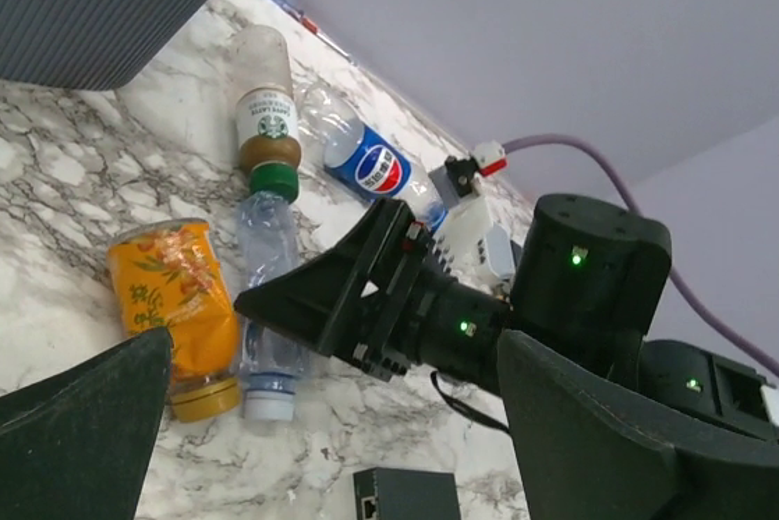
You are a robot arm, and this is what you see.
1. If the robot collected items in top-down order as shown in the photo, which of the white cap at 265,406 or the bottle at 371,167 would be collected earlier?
the bottle
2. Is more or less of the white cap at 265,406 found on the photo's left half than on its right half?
more
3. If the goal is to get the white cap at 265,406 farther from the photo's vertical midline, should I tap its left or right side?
right
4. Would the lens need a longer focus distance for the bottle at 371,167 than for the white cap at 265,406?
yes
